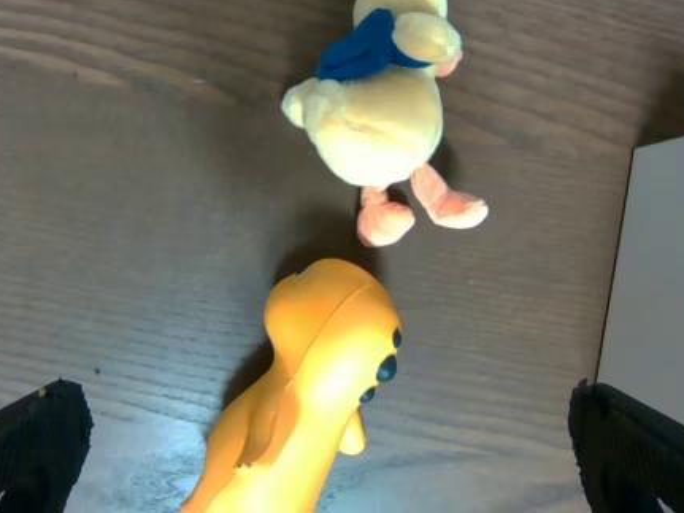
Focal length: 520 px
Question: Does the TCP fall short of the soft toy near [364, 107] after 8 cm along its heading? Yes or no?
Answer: yes

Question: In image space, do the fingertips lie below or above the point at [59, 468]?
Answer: above

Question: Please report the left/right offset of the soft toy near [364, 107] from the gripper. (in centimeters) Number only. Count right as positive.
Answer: 1.8

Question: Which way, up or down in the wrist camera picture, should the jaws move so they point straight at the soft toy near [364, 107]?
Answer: up

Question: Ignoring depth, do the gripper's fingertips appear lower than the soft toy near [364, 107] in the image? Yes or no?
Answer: yes

